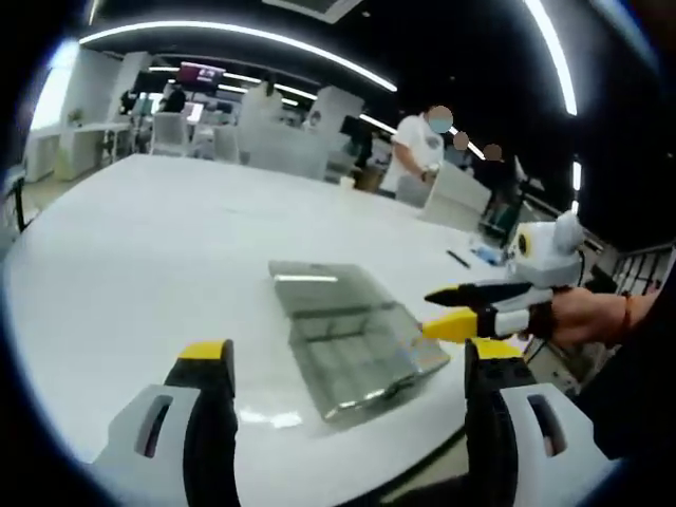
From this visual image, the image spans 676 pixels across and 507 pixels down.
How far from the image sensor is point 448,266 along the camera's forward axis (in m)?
0.661

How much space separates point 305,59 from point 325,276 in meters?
5.102

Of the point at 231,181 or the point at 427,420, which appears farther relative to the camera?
the point at 231,181

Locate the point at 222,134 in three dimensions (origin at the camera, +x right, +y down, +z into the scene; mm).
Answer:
(-1123, -992, 1610)

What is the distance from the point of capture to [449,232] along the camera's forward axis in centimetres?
119.3

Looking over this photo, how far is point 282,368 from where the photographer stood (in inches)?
8.12

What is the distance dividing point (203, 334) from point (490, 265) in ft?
3.607

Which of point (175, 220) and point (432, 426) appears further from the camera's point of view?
point (175, 220)

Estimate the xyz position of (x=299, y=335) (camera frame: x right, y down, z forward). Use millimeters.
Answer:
(-48, 89, 206)

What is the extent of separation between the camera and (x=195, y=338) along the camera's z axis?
18.9cm

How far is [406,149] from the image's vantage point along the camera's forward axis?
4.974 feet

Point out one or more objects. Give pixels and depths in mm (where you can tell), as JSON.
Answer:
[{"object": "clear plastic box", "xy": [358, 353]}, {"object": "white table", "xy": [157, 243], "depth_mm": 284}]

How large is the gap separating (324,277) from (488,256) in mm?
953

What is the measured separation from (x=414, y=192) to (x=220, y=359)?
1.711 metres

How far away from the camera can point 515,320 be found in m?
0.137

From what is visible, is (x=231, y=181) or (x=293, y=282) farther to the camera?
(x=231, y=181)

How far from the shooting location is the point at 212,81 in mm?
1838

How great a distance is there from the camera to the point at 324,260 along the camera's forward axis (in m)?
0.446
